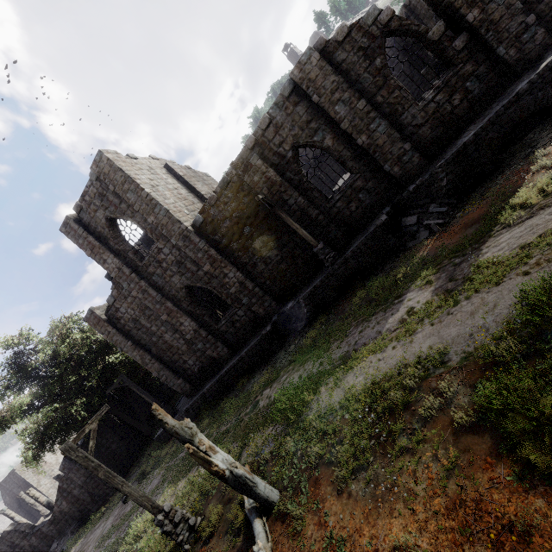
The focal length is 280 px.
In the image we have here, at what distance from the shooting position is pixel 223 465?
257 inches

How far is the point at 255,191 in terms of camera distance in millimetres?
14094

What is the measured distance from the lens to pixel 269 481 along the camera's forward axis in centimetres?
758

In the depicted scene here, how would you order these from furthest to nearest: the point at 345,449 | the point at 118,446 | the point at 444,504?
the point at 118,446, the point at 345,449, the point at 444,504

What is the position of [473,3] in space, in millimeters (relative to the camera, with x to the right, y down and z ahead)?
(7161, -9875, 9984)

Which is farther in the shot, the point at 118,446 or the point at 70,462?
the point at 118,446

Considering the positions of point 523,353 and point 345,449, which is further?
point 345,449

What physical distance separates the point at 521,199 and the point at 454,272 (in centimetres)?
265

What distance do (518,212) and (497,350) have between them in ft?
14.9

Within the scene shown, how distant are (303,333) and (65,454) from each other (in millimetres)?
9683

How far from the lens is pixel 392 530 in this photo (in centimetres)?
439

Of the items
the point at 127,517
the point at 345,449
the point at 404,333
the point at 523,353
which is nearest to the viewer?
the point at 523,353

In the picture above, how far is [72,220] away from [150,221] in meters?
5.17

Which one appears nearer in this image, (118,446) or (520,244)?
(520,244)

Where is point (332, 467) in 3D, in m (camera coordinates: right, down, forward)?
(1.22, 4.15, 5.97)

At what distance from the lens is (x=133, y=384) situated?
64.2 feet

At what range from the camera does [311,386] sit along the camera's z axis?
9031 millimetres

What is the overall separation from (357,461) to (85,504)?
2747 centimetres

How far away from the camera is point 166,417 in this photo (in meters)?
6.57

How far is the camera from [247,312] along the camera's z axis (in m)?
16.7

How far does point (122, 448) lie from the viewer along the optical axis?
24484 millimetres

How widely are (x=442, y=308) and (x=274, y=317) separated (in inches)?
382

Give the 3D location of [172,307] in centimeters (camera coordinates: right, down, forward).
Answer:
(-644, 195, 1711)
